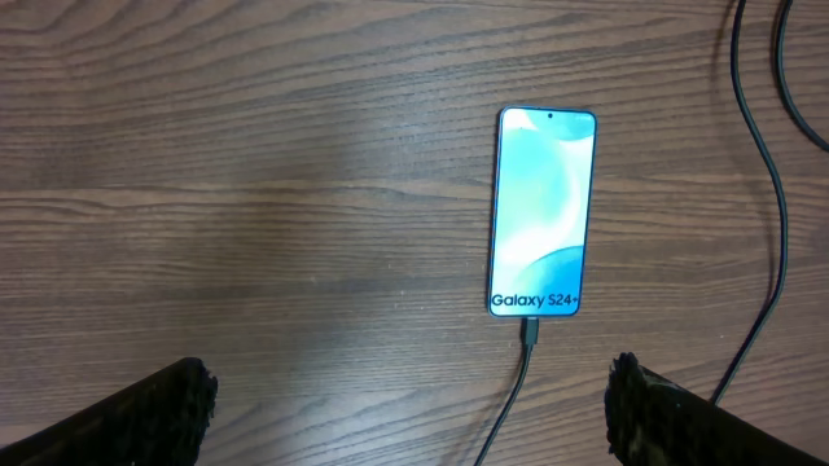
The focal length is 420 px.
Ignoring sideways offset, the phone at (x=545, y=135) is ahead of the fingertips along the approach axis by 24 cm.
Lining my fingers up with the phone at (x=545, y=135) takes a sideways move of 10 cm to the right.
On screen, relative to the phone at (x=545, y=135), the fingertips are lower.
